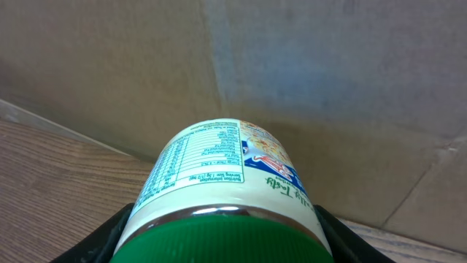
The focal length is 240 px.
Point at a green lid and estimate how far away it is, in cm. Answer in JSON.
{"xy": [208, 238], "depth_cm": 5.7}
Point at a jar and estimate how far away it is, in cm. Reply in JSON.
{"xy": [222, 210], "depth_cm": 6.3}
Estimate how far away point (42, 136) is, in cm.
38.4
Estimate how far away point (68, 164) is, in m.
0.334
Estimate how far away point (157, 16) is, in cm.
15.2
